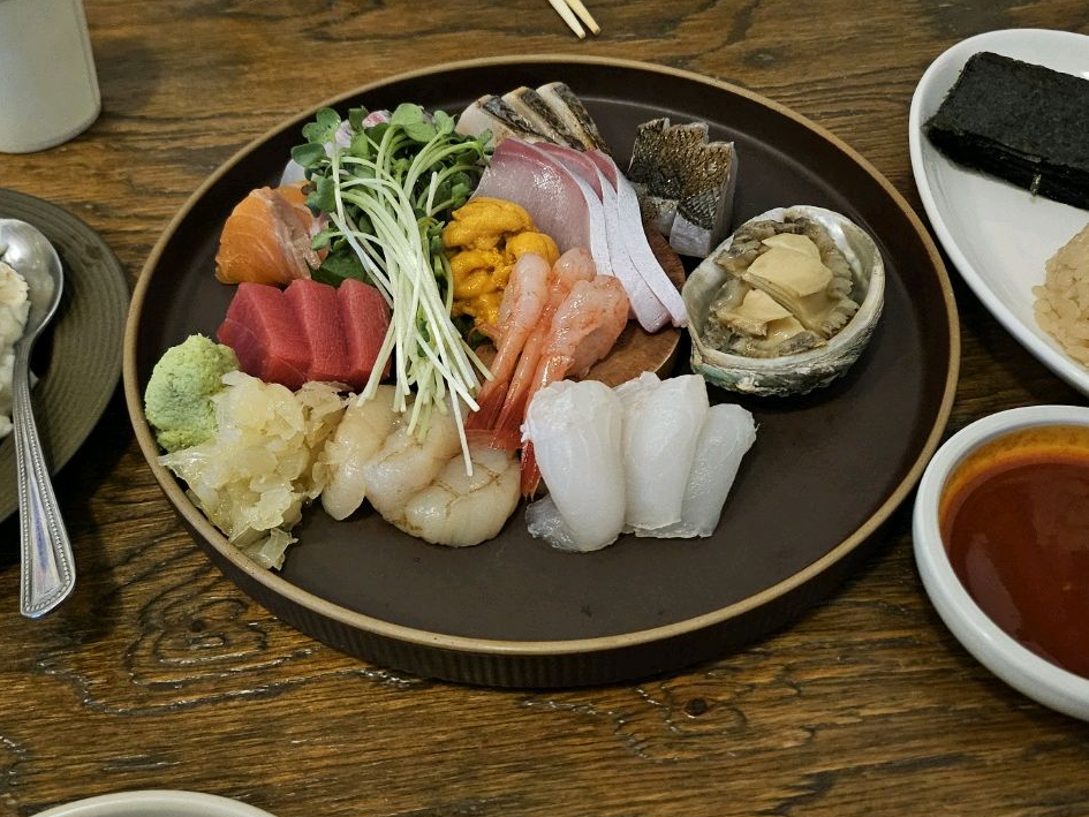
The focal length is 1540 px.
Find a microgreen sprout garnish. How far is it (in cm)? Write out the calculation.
Location: (401, 242)
Edges: (364, 112), (469, 467)
Apparent size = sqrt((469 - 364)^2 + (467 - 112)^2) = 370 px
Physical size: about 13.5 cm
Depth = focal length * physical size / apparent size = 1540 * 13.5 / 370 = 56.2 cm
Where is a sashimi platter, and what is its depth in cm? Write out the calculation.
Location: (542, 365)
Edges: (130, 384), (953, 354)
Apparent size = sqrt((953 - 130)^2 + (384 - 354)^2) = 824 px
Physical size: about 27.9 cm
Depth = focal length * physical size / apparent size = 1540 * 27.9 / 824 = 52.1 cm
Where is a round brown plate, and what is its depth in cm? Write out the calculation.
Location: (632, 577)
Edges: (178, 511), (952, 360)
Apparent size = sqrt((952 - 178)^2 + (511 - 360)^2) = 789 px
Physical size: about 25.3 cm
Depth = focal length * physical size / apparent size = 1540 * 25.3 / 789 = 49.4 cm
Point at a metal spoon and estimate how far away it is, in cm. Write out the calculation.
Location: (28, 446)
Edges: (17, 218), (43, 613)
Apparent size = sqrt((43 - 17)^2 + (613 - 218)^2) = 396 px
Physical size: about 12.8 cm
Depth = focal length * physical size / apparent size = 1540 * 12.8 / 396 = 49.8 cm
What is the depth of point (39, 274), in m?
0.562
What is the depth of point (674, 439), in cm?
48.2
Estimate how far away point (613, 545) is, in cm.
48.9
